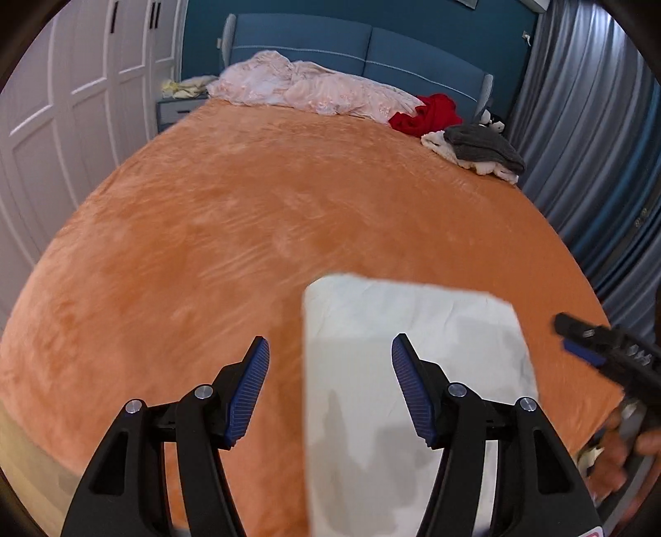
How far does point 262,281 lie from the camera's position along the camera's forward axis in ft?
1.226

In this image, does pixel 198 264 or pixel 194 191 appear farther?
pixel 194 191

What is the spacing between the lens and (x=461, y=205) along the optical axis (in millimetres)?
688

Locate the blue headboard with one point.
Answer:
(372, 45)

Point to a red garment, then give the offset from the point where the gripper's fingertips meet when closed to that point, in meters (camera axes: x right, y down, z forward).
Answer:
[429,113], offset (0.537, -0.933, 0.995)

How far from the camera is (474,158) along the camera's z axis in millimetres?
919

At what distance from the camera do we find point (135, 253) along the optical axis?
34.5cm

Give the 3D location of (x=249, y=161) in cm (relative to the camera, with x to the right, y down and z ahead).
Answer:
(-22.2, -30.9, 61.4)

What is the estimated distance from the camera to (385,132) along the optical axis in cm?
103.8

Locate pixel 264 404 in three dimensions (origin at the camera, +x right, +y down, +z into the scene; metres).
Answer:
(-0.077, 0.145, 0.259)

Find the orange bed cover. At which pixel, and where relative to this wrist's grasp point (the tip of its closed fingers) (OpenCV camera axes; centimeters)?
(247, 231), offset (-15.1, -11.6, 30.6)

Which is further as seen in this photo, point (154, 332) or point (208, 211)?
point (208, 211)

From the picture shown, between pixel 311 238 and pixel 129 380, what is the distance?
371 mm

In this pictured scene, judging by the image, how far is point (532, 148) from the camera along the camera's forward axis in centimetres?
129.6

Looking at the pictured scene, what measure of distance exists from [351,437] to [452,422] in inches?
6.85

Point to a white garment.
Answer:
(417, 330)

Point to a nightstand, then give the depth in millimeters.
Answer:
(178, 105), 1219 millimeters

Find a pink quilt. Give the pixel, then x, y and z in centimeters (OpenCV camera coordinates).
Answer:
(313, 86), at (-9.7, -99.1, 106.4)

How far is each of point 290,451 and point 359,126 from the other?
1185 millimetres

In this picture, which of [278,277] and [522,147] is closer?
[278,277]

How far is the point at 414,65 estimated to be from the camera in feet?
4.032

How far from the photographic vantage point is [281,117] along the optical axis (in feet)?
3.054

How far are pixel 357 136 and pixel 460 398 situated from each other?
3.378 feet
